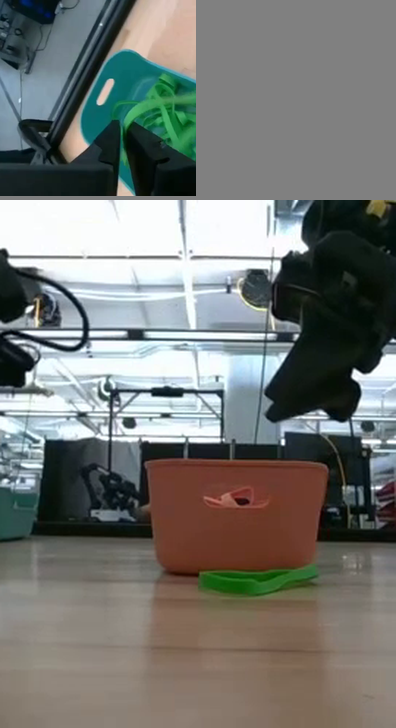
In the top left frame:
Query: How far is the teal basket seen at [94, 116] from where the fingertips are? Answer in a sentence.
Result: The gap between the jaw tips and the teal basket seen at [94, 116] is about 3.6 in.
